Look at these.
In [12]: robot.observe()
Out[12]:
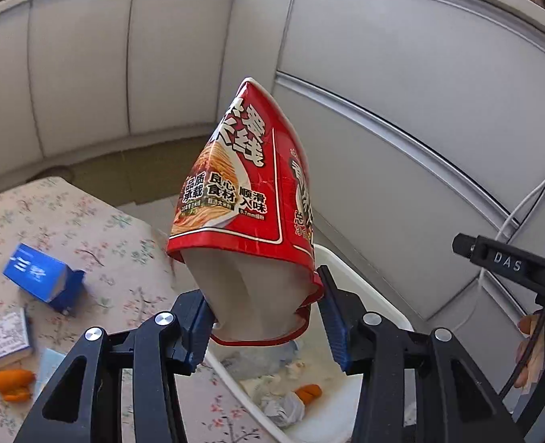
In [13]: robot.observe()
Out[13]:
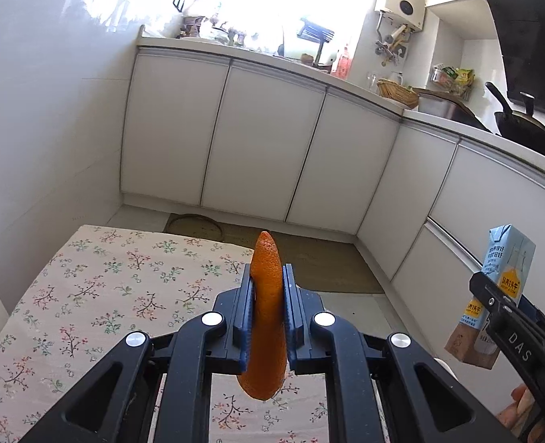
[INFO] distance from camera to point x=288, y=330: 8 cm
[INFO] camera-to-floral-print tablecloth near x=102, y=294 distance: 34 cm
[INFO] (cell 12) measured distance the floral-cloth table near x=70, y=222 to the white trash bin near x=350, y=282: 44 cm
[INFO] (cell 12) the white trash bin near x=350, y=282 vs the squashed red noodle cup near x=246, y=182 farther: the white trash bin
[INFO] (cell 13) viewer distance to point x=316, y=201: 114 cm
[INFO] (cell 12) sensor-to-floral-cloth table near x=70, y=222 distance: 29 cm
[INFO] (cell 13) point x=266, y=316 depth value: 10 cm
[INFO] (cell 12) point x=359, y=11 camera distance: 37 cm
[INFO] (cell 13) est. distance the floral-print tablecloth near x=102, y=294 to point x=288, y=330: 40 cm
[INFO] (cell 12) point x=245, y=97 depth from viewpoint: 10 cm
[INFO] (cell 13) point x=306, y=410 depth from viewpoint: 28 cm
